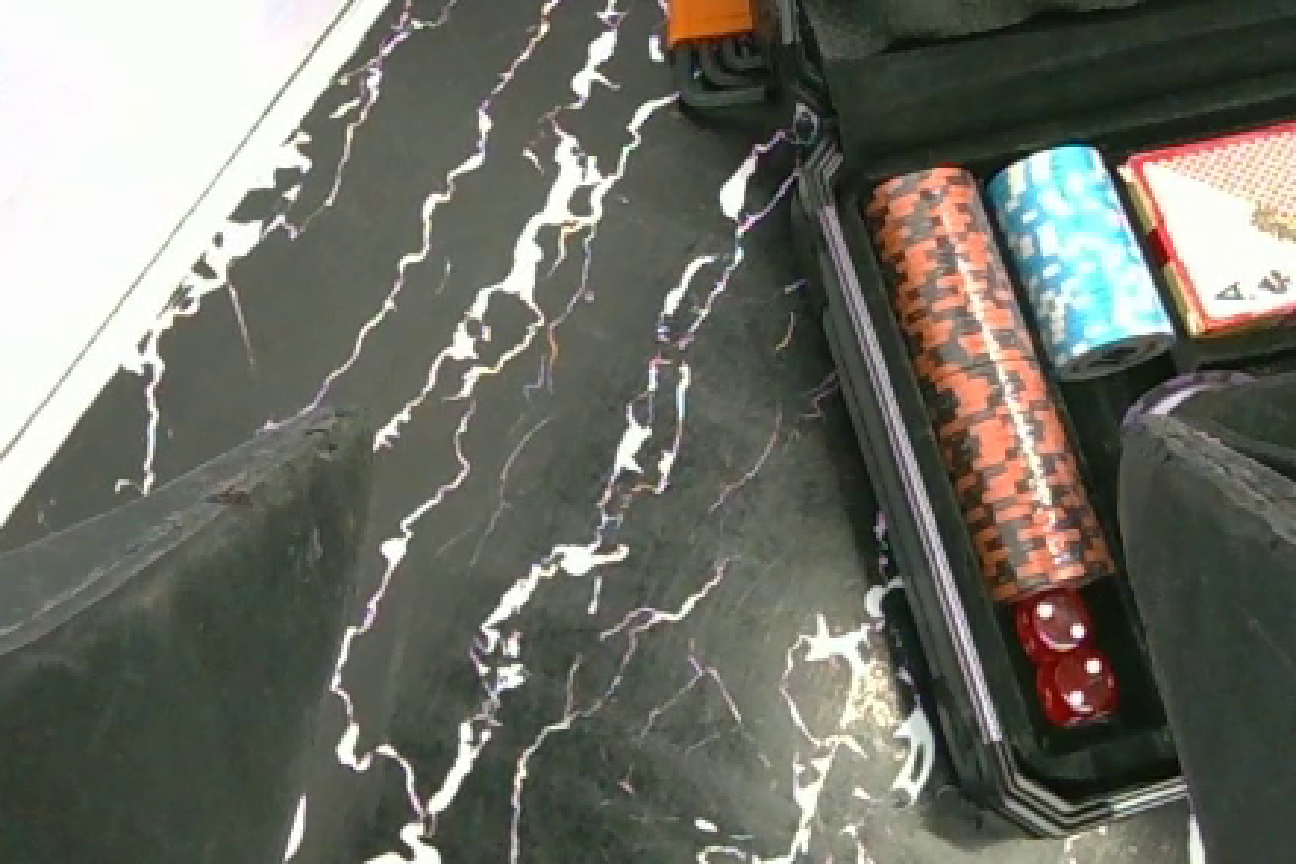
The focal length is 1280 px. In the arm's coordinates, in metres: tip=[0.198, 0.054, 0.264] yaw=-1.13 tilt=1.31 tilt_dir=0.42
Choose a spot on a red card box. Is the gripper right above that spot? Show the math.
Red card box: pixel (1288, 207)
Spot straight below the gripper: (682, 706)
Error right in the picture ≈ 0.197 m
Error up in the picture ≈ 0.157 m
Picture right, in the arm's axes = (cos(yaw), sin(yaw)) = (cos(-1.13), sin(-1.13)) = (0.427, -0.904)
Picture up, in the arm's axes = (-sin(yaw), cos(yaw)) = (0.904, 0.427)
Move = error right * picture right + error up * picture up = 0.197 * (0.427, -0.904) + 0.157 * (0.904, 0.427) = (0.226, -0.111) m
New position = tip + move = (0.198, 0.054) + (0.226, -0.111) = (0.424, -0.057) m
Length of the move = sqrt(0.226^2 + (-0.111)^2) = 0.252 m
Lined up (within 0.02 m)? 0.252 >= 0.02, so no
